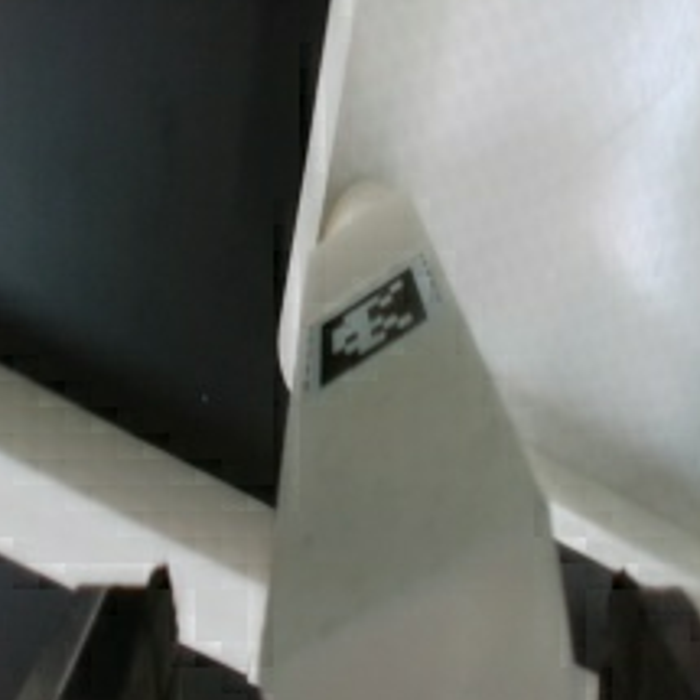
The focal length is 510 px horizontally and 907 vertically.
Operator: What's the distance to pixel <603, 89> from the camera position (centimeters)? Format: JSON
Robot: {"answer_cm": 16.9}
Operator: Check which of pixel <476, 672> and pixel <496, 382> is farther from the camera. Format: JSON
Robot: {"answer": "pixel <496, 382>"}
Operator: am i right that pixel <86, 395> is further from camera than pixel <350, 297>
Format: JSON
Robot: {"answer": true}
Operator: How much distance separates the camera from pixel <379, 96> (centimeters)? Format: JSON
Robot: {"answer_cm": 16.8}
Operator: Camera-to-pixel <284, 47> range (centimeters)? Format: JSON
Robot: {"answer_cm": 16.6}
